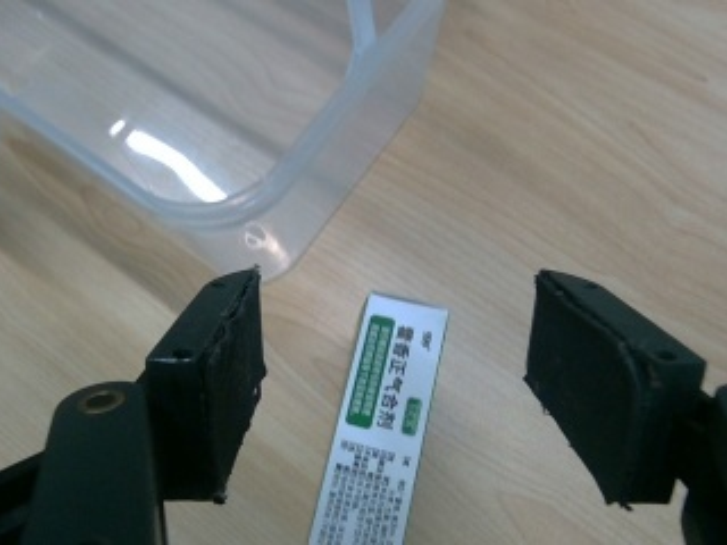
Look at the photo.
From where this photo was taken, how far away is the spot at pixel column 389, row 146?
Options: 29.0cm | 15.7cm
29.0cm
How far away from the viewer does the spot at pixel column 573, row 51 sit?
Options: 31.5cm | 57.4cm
31.5cm
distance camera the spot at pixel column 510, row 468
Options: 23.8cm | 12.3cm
23.8cm
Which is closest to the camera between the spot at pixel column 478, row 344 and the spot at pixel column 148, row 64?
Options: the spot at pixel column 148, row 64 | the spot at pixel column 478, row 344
the spot at pixel column 478, row 344
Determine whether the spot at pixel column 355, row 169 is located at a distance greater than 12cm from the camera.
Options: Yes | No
Yes
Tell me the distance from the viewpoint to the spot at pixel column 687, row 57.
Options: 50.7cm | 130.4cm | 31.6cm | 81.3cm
31.6cm
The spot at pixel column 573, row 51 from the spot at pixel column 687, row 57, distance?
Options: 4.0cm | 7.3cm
7.3cm
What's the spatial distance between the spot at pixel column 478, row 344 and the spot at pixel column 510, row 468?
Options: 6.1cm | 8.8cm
6.1cm
